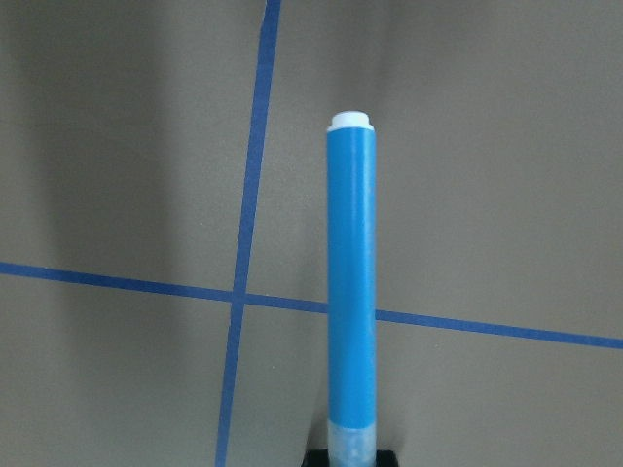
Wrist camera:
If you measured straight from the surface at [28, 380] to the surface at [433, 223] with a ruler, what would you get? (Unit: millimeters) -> Best guess: 358 millimeters.
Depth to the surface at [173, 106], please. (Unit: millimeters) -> Somewhere near 283 millimeters.
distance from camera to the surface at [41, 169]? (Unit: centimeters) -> Depth: 30.0 centimeters.
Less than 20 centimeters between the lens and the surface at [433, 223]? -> nope
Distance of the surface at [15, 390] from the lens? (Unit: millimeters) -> The camera is 384 millimeters from the surface at [15, 390].
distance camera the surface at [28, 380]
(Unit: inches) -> 14.9 inches.
